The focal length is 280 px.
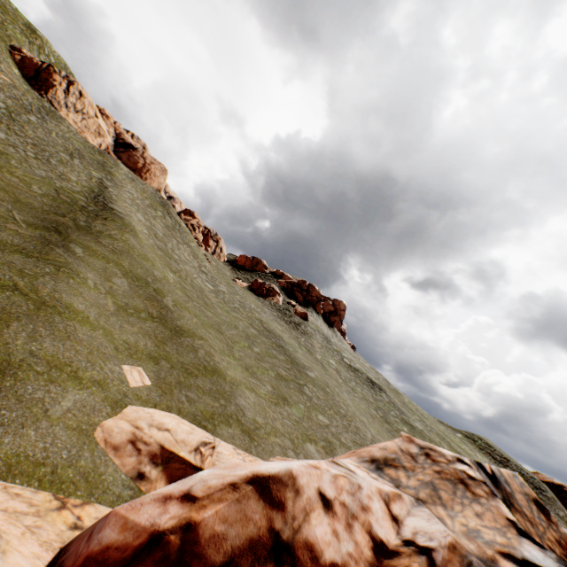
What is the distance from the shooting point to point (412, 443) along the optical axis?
939 cm

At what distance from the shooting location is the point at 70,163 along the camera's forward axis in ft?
89.8

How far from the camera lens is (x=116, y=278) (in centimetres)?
1591

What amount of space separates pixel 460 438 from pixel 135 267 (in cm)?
6460

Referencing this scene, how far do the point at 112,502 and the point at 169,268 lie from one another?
19784mm

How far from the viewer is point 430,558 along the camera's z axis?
485cm

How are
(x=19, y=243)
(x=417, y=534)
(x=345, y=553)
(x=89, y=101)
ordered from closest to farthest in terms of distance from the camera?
(x=345, y=553)
(x=417, y=534)
(x=19, y=243)
(x=89, y=101)

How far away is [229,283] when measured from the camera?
141 ft

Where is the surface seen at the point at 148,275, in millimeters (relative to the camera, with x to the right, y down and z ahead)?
(-9107, -567, 19109)

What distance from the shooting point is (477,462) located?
903 centimetres

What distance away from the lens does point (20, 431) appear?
6.50 m

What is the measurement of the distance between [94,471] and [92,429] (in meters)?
1.20

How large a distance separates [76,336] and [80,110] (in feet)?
164

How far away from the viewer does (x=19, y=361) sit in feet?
25.4

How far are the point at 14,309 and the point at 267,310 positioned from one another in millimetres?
35584

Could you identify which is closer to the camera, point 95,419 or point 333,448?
point 95,419

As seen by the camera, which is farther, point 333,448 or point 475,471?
point 333,448

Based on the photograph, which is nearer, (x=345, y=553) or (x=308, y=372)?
(x=345, y=553)

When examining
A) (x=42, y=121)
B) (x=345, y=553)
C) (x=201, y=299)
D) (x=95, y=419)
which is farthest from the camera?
(x=42, y=121)

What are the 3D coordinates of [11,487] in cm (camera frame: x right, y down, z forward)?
(-532, 399, 554)

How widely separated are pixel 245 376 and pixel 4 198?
53.9 ft

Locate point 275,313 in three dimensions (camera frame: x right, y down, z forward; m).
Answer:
(-1.34, 4.74, 45.25)

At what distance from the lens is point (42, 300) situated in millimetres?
10219
